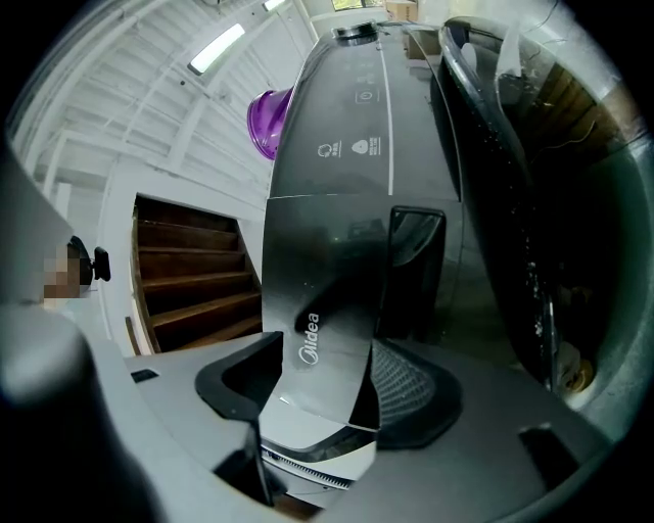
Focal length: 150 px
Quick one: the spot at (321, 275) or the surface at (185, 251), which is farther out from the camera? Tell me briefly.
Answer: That would be the surface at (185, 251).
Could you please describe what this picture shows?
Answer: A wide-angle view from a gripper shows a dark grey Midea appliance between its dark fingers, with a purple object, brown steps and a white beamed ceiling in the background.
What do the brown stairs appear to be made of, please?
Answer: They appear to be wood.
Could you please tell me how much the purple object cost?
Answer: I can't tell from the photo.
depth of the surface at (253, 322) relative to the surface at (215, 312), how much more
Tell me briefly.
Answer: Estimated 343 mm.
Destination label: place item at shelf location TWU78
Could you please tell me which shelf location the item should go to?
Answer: Shelf location TWU78.
